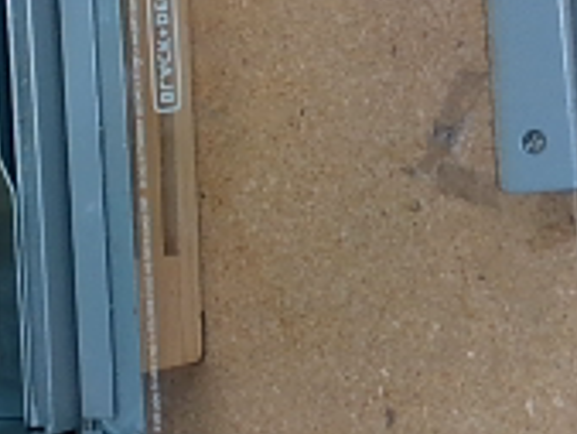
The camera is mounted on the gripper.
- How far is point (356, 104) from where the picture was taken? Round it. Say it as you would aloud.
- Thirty-nine centimetres.
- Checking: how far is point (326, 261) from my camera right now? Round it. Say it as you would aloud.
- Forty centimetres.
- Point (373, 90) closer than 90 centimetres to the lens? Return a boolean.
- True
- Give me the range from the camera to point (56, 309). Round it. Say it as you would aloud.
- Thirty-six centimetres.
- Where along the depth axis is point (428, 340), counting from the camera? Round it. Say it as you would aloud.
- Thirty-eight centimetres.
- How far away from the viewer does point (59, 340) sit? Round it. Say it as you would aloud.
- Thirty-six centimetres.
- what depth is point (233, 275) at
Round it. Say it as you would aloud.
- Forty-two centimetres.
